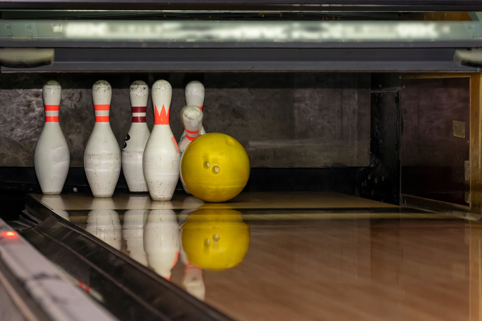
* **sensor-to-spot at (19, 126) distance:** 278 centimeters.
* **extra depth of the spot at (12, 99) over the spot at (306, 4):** 74 centimeters.
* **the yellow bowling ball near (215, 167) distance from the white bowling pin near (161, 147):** 24 centimeters.
